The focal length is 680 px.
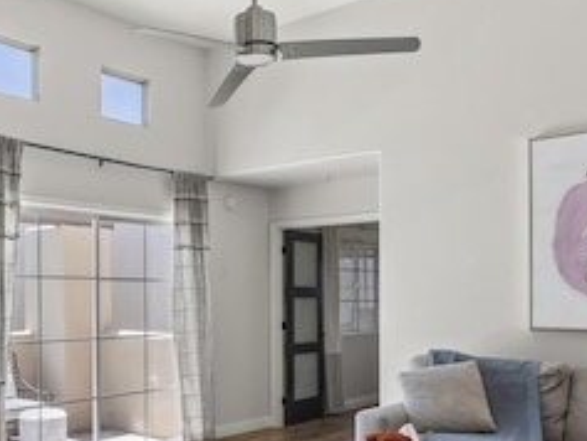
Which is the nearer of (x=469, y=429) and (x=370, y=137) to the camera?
(x=469, y=429)

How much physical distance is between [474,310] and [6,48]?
3.66 metres

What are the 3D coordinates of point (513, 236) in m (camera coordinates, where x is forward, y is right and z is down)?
(4.79, 1.34, 0.13)

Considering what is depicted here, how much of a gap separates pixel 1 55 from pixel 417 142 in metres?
2.97

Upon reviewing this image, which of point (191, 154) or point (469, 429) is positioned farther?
point (191, 154)

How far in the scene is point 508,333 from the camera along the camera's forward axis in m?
4.73

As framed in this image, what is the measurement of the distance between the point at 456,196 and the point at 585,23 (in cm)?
122

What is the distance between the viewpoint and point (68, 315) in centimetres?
484

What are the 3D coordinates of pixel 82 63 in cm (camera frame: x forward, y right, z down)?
(512, -162, -119)

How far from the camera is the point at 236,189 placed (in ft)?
21.3

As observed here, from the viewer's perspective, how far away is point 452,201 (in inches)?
198

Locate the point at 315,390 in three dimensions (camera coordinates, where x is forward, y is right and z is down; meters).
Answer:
(7.22, 0.19, 1.79)

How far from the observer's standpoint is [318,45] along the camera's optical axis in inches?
125

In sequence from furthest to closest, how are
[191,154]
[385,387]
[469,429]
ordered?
[191,154] > [385,387] > [469,429]

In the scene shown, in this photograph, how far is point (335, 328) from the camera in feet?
25.0

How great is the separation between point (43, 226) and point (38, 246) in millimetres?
161

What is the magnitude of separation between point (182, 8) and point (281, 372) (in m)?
3.46

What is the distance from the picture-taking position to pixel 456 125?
505 centimetres

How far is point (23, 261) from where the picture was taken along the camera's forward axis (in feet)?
14.8

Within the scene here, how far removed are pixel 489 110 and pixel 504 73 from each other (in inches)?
9.4

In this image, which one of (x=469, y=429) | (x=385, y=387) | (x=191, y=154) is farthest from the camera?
(x=191, y=154)

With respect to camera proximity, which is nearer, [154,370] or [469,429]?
[469,429]

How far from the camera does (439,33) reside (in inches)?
204
